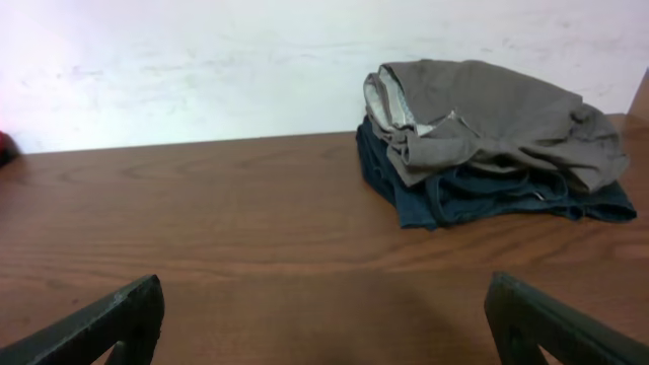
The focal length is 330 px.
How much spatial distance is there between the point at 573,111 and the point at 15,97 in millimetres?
862

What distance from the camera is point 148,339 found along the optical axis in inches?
3.46

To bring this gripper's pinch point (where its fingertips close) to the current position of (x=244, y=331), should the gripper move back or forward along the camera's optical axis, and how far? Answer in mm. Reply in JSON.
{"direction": "forward", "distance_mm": 181}

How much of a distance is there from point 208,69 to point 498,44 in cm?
48.8

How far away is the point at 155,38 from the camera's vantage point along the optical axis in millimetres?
534

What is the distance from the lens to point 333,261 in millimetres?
339

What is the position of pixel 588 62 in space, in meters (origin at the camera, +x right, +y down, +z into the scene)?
(0.456, -0.203, 0.556)

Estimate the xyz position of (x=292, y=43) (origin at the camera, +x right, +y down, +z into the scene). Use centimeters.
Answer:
(-4.7, -22.6, 53.9)

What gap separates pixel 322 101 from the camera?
0.589 m

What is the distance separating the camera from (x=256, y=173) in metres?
0.510

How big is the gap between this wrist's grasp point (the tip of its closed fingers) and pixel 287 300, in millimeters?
221

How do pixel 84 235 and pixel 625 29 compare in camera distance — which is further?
pixel 625 29

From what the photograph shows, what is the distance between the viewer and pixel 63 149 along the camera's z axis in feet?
2.089

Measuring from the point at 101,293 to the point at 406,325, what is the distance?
0.958ft

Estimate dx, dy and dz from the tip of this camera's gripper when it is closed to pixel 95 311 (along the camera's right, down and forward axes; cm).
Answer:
(-4.9, -0.6, -2.4)

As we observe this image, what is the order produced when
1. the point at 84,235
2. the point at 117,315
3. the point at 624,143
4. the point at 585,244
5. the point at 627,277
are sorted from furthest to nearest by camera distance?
the point at 624,143, the point at 84,235, the point at 585,244, the point at 627,277, the point at 117,315

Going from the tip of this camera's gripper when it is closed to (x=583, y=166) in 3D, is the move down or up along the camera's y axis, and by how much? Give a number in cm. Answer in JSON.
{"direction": "up", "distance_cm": 4.9}

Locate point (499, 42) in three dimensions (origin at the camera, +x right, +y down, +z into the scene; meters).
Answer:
(0.294, -0.230, 0.539)

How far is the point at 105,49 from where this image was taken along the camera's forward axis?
21.34 inches

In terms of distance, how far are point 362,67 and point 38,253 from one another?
0.521m

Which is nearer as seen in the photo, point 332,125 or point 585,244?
point 585,244

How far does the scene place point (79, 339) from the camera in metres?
0.064

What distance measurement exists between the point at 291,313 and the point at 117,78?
523 millimetres

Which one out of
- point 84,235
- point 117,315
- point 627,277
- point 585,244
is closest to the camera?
point 117,315

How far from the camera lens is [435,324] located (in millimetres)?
268

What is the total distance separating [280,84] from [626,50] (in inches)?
22.98
